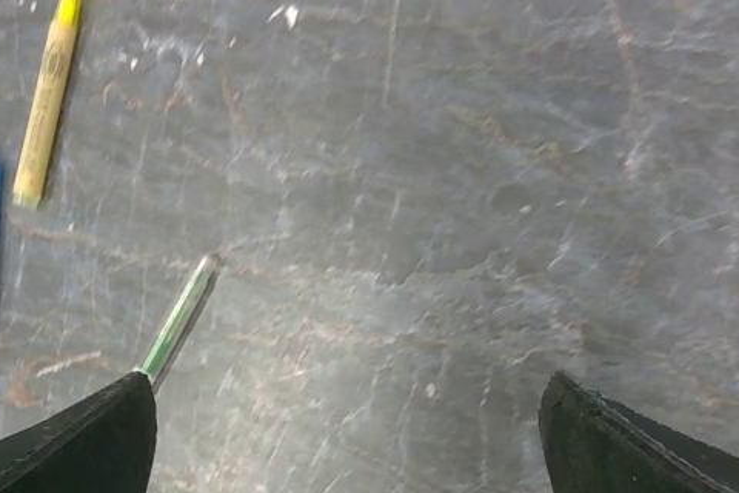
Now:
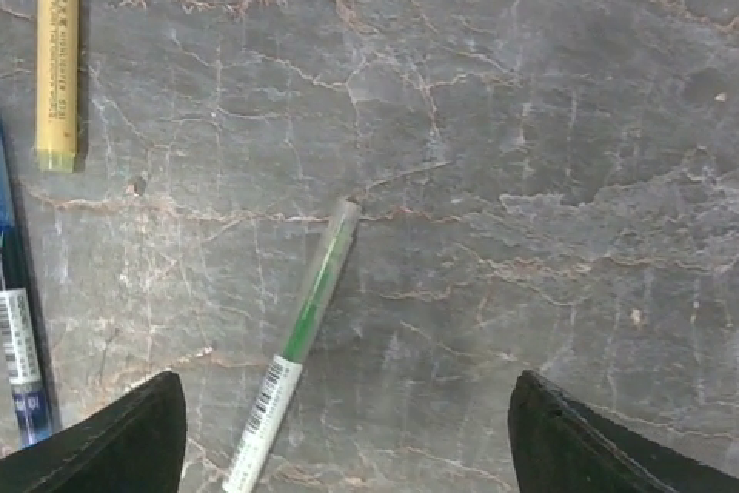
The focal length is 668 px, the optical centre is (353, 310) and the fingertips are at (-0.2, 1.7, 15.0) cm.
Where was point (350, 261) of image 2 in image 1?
[206, 303]
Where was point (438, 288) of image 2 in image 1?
[268, 336]
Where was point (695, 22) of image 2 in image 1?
[507, 144]
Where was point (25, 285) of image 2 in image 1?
out of view
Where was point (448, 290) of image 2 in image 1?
[276, 339]
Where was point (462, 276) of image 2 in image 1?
[289, 329]
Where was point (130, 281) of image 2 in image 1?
[57, 293]
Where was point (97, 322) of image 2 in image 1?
[31, 320]
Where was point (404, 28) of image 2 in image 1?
[274, 131]
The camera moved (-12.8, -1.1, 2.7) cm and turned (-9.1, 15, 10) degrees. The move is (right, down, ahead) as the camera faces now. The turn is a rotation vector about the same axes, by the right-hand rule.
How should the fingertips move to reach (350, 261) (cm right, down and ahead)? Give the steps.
In image 1: (206, 303)
Lens distortion: small
Corrected for the turn = (206, 303) rotated by (9.1, -15, -10) degrees = (-5, 235)
Parallax in x = -5 - 350 = -355 px
Pixels from centre = -5 - 353 = -358 px
Depth = (focal length * move right - pixels from centre * move ahead) / parallax = (668 * (-12.8) - (-358) * 2.7) / (-355) = (-8550.4 - (-966.6)) / (-355) = -7583.8 / (-355) = 21.4 cm
Right of the camera = (x - centre x) * depth / focal length = (350 - 353) * 21.4 / 668 = -0.1 cm
Down from the camera = (y - centre y) * depth / focal length = (261 - 310) * 21.4 / 668 = -1.6 cm
Offset = (right, down, depth) - fingertips = (-0.1, -1.6, 21.4) - (-0.2, 1.7, 15.0) = (0.1, -3.3, 6.4) cm
Would closing now pinch that exact spot? no
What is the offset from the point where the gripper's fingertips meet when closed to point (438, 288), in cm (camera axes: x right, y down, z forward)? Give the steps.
In image 1: (268, 336)
Lens distortion: small
Corrected for the turn = (268, 336) rotated by (9.1, -15, -10) degrees = (76, 259)
Parallax in x = 76 - 438 = -362 px
Pixels from centre = 76 - 353 = -277 px
Depth = (focal length * move right - pixels from centre * move ahead) / parallax = (668 * (-12.8) - (-277) * 2.7) / (-362) = (-8550.4 - (-747.9)) / (-362) = -7802.5 / (-362) = 21.6 cm
Right of the camera = (x - centre x) * depth / focal length = (438 - 353) * 21.6 / 668 = 2.7 cm
Down from the camera = (y - centre y) * depth / focal length = (288 - 310) * 21.6 / 668 = -0.7 cm
Offset = (right, down, depth) - fingertips = (2.7, -0.7, 21.6) - (-0.2, 1.7, 15.0) = (2.9, -2.4, 6.6) cm
Would closing now pinch that exact spot? no
